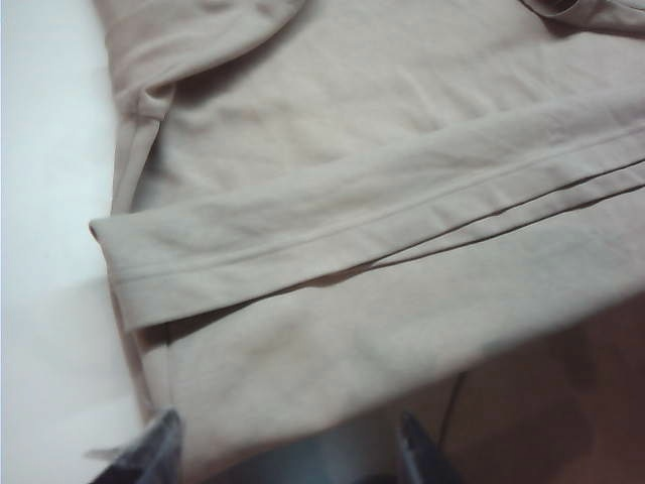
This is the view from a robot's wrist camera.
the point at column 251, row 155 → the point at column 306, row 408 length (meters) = 0.134
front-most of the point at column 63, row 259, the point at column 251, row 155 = point at column 63, row 259
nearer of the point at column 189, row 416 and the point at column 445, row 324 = point at column 189, row 416
